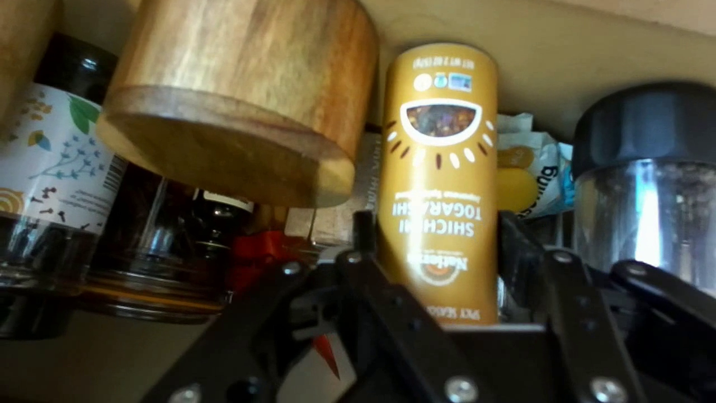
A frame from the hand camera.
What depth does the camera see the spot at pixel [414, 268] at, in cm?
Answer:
14.2 cm.
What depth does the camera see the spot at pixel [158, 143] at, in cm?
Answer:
14.4 cm.
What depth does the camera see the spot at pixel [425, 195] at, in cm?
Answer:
14.7 cm.
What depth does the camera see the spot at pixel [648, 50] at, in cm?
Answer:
14.5 cm.
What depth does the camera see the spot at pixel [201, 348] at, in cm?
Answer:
8.6 cm.
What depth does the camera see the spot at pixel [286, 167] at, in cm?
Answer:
14.6 cm.
